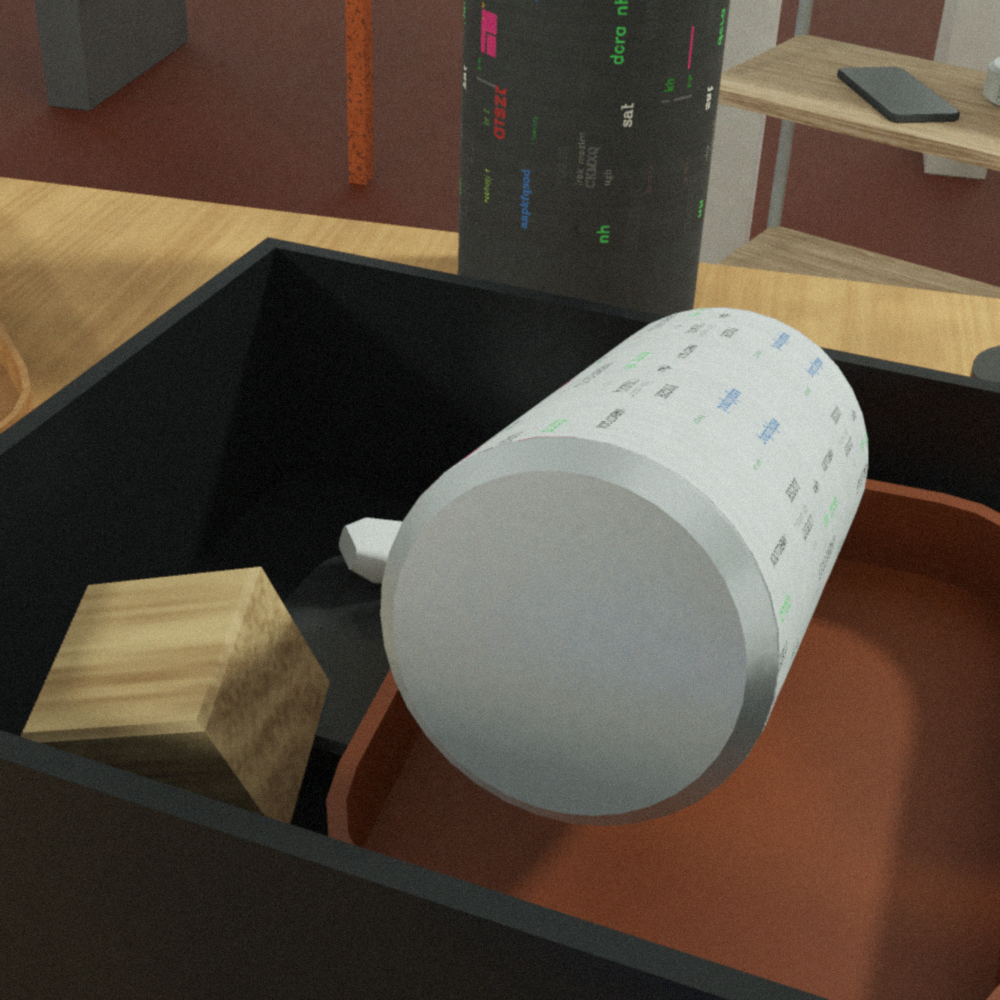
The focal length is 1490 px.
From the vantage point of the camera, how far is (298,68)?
143.35 inches

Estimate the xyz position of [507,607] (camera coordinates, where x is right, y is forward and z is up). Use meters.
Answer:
(0.001, 0.234, -0.017)

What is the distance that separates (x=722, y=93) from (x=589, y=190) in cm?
101.2

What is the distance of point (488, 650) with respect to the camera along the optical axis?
237 millimetres

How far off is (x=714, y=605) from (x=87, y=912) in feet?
0.385

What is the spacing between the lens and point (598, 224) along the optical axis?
49.1 cm

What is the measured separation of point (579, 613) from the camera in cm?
23.0

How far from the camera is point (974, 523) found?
334mm

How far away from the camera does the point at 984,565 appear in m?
0.337

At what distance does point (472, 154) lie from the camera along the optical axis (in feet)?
1.654

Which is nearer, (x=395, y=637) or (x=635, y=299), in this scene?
(x=395, y=637)

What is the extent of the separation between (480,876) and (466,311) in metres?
0.162

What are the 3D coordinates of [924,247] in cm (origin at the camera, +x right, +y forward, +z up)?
(81.4, 284.9, 48.4)

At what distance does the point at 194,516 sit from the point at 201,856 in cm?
17.9

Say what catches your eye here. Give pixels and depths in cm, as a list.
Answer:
- cube (188,688): 27.8 cm

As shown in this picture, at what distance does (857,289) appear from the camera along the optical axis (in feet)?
1.886

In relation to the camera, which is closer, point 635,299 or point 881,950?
point 881,950

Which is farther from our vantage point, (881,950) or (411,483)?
(411,483)
